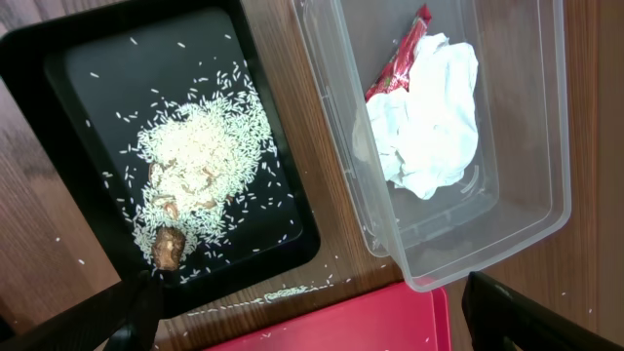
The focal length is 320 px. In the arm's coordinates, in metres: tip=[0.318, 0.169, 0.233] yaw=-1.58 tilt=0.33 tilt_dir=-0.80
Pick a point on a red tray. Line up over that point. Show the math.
Red tray: at (393, 320)
Spot straight below the gripper: (255, 157)
Gap right in the picture ≈ 0.175 m
Gap up in the picture ≈ -0.226 m
Picture right, in the arm's axes = (cos(yaw), sin(yaw)) = (cos(-1.58), sin(-1.58)) = (-0.009, -1.000)
Picture up, in the arm's axes = (-sin(yaw), cos(yaw)) = (1.000, -0.009)
Move = gap right × picture right + gap up × picture up = 0.175 × (-0.009, -1.000) + (-0.226) × (1.000, -0.009) = (-0.228, -0.173) m
New position = tip + move = (0.318, 0.169) + (-0.228, -0.173) = (0.090, -0.004) m
Distance to move = √((-0.228)² + (-0.173)²) = 0.286 m
Lined up already (within 0.02 m)? 0.286 ≥ 0.02, so no
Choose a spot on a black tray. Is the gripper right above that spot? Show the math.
Black tray: at (76, 45)
Spot straight below the gripper: (255, 157)
Gap right in the picture ≈ -0.148 m
Gap up in the picture ≈ 0.103 m
Picture right, in the arm's axes = (cos(yaw), sin(yaw)) = (cos(-1.58), sin(-1.58)) = (-0.009, -1.000)
Picture up, in the arm's axes = (-sin(yaw), cos(yaw)) = (1.000, -0.009)
Move = gap right × picture right + gap up × picture up = -0.148 × (-0.009, -1.000) + 0.103 × (1.000, -0.009) = (0.104, 0.147) m
New position = tip + move = (0.318, 0.169) + (0.104, 0.147) = (0.422, 0.316) m
Distance to move = √(0.104² + 0.147²) = 0.180 m
Lined up (within 0.02 m)? 0.180 ≥ 0.02, so no
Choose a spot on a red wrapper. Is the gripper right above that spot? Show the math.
Red wrapper: at (393, 79)
Spot straight below the gripper: (255, 157)
Gap right in the picture ≈ 0.136 m
Gap up in the picture ≈ 0.079 m
Picture right, in the arm's axes = (cos(yaw), sin(yaw)) = (cos(-1.58), sin(-1.58)) = (-0.009, -1.000)
Picture up, in the arm's axes = (-sin(yaw), cos(yaw)) = (1.000, -0.009)
Move = gap right × picture right + gap up × picture up = 0.136 × (-0.009, -1.000) + 0.079 × (1.000, -0.009) = (0.078, -0.137) m
New position = tip + move = (0.318, 0.169) + (0.078, -0.137) = (0.396, 0.032) m
Distance to move = √(0.078² + (-0.137)²) = 0.158 m
Lined up (within 0.02 m)? 0.158 ≥ 0.02, so no
